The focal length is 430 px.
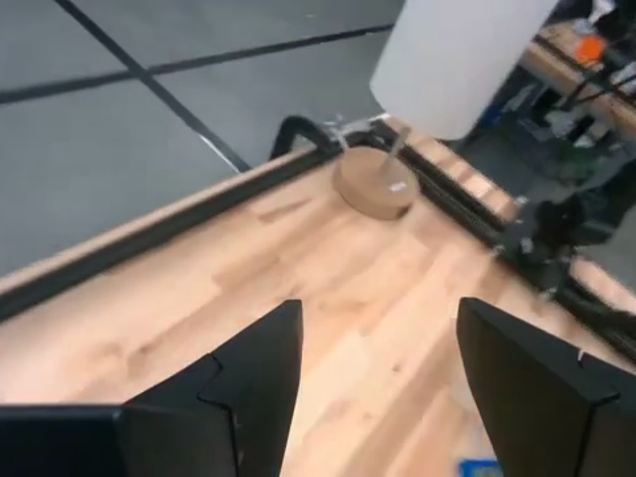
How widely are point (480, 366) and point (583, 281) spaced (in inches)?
31.04

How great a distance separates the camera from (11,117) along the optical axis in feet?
5.809

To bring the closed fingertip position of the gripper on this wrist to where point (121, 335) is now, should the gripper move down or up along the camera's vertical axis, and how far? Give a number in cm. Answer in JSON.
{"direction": "down", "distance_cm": 7.8}

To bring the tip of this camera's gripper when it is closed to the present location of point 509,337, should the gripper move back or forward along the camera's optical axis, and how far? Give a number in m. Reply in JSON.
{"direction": "back", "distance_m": 0.030}

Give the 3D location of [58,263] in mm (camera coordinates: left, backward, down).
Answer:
(265, -457, 25)

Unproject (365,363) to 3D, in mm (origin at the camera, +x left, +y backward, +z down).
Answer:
(-57, -508, 149)

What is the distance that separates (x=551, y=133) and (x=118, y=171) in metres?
2.458

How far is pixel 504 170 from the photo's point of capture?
2.417 m

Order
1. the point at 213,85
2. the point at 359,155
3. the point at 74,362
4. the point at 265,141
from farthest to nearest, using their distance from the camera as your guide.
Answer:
the point at 213,85 → the point at 265,141 → the point at 359,155 → the point at 74,362

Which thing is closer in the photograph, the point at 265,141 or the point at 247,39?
the point at 265,141

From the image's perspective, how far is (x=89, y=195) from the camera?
1643 millimetres

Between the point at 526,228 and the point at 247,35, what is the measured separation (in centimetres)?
267.6

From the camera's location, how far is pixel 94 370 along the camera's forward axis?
1.359ft

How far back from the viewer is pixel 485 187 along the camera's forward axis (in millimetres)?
858

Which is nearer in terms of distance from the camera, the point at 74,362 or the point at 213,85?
the point at 74,362

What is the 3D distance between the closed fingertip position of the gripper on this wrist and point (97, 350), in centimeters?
40.2

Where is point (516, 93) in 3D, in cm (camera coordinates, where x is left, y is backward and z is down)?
(-124.0, -260.4, -90.7)

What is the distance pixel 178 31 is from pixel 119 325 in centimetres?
264.1

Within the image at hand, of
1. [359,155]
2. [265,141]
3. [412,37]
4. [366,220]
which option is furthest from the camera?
[265,141]

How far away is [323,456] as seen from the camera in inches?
16.73

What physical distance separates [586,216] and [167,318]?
0.581 meters

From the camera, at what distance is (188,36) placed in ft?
8.643

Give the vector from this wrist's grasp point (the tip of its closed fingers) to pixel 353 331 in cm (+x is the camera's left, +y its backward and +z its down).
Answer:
(-2.7, -42.5, 9.6)

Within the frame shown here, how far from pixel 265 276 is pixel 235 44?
2.605m

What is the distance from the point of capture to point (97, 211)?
63.24 inches

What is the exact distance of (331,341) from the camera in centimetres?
51.5

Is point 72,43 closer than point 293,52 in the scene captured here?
Yes
